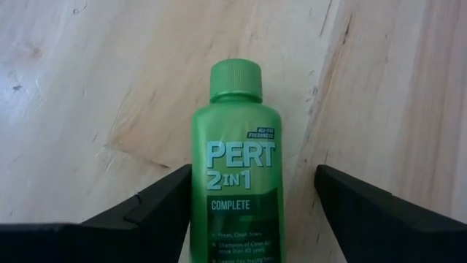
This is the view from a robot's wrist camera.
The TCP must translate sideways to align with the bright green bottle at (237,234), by 0.9 cm left.
